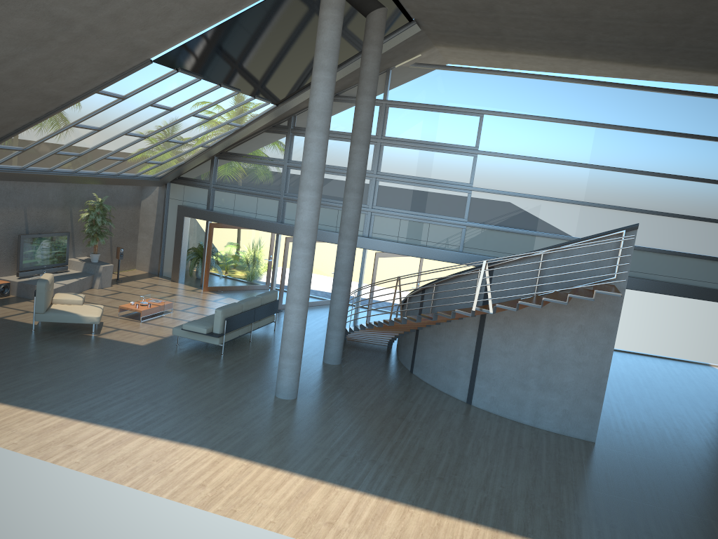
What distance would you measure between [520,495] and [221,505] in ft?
12.6

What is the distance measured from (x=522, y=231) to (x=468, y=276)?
15.0ft

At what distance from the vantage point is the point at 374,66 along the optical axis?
11.7 meters

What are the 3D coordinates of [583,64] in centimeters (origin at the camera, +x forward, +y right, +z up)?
(1488, 538, 491)

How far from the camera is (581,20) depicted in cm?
1140

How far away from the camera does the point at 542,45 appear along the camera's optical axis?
1365 cm

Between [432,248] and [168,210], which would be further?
[168,210]

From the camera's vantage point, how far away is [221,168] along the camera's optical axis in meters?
17.7

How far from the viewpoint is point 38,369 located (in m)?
10.2

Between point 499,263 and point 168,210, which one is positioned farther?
point 168,210

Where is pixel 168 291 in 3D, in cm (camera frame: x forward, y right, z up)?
(1711, -524, -61)

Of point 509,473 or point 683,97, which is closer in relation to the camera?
point 509,473

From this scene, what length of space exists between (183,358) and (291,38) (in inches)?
248

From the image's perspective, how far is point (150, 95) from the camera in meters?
11.8

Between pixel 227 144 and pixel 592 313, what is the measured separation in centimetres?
1070

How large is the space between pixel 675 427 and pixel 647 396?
69.3 inches

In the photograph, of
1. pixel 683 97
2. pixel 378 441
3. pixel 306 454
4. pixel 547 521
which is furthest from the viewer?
pixel 683 97

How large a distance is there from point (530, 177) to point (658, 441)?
6878mm

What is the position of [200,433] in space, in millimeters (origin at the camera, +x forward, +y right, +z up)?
(8655, -2211, -2279)

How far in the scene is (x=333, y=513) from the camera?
23.2 ft

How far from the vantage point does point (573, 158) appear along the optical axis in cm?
1492

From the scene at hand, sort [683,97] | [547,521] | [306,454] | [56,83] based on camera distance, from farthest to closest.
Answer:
[683,97] > [56,83] > [306,454] > [547,521]

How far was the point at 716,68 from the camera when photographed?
13575 mm
